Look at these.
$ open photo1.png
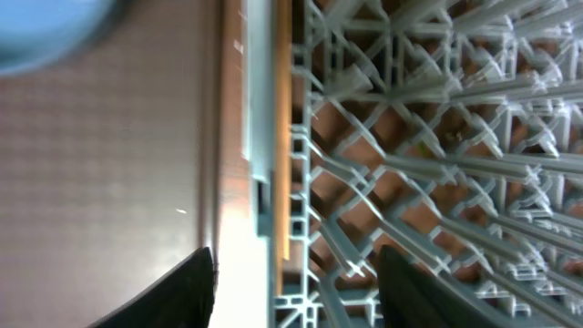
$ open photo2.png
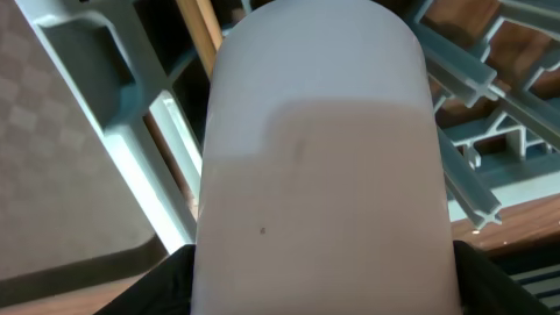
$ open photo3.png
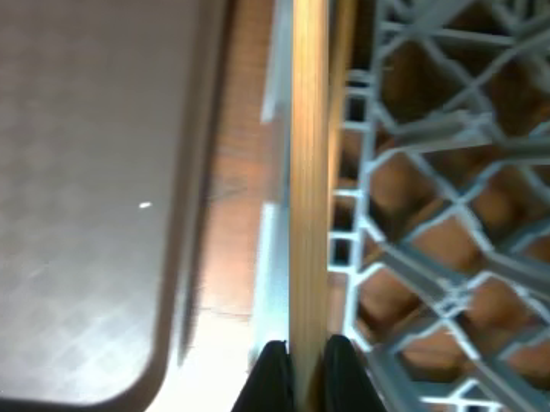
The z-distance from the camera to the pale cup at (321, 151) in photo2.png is 73mm.
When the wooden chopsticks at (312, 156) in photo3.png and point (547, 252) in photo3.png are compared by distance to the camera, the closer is the wooden chopsticks at (312, 156) in photo3.png.
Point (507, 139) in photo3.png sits 223mm from the camera.
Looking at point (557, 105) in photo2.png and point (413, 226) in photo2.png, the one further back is point (557, 105) in photo2.png.
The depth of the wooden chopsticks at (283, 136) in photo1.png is 221mm.
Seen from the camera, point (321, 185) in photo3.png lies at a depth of 91mm.
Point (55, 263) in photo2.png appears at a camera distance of 266mm.
